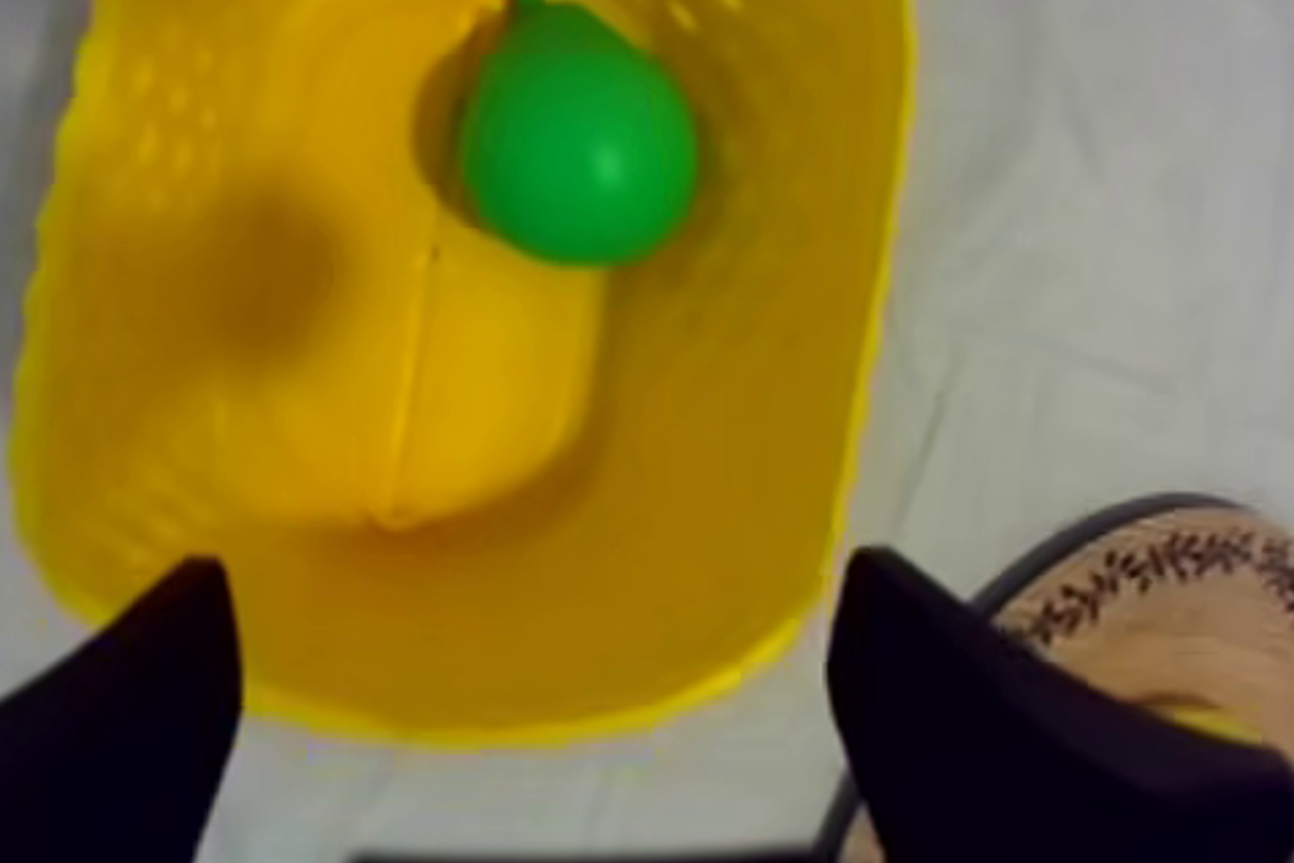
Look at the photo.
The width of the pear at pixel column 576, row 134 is 64mm.
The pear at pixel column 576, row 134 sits 263mm from the camera.
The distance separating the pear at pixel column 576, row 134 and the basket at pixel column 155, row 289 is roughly 118mm.
